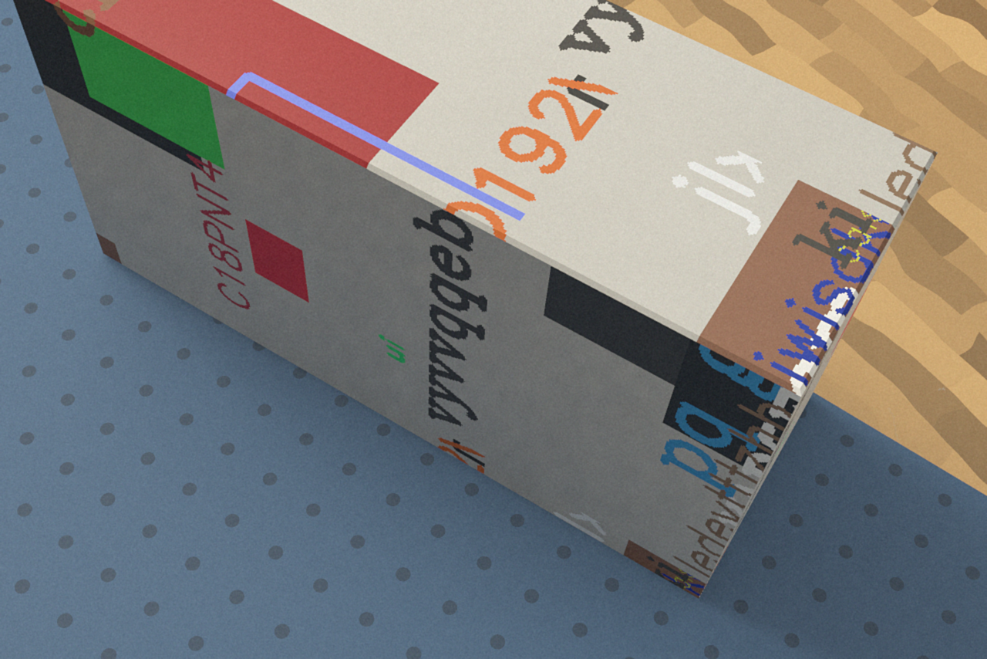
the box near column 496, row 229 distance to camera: 22cm
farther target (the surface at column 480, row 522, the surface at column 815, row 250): The surface at column 480, row 522
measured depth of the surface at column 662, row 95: 24cm
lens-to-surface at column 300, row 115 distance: 23cm
